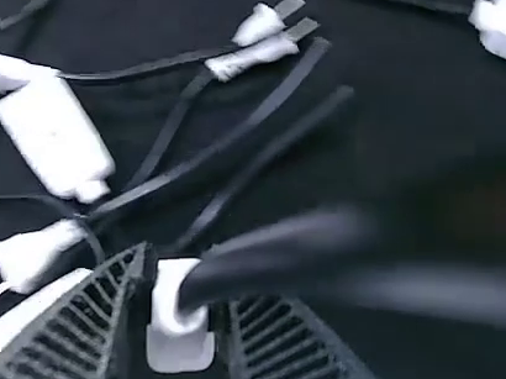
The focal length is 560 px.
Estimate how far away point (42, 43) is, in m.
0.280
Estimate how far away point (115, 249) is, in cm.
24.5
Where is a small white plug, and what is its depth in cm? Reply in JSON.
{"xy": [22, 256], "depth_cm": 23.3}
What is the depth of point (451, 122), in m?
0.254
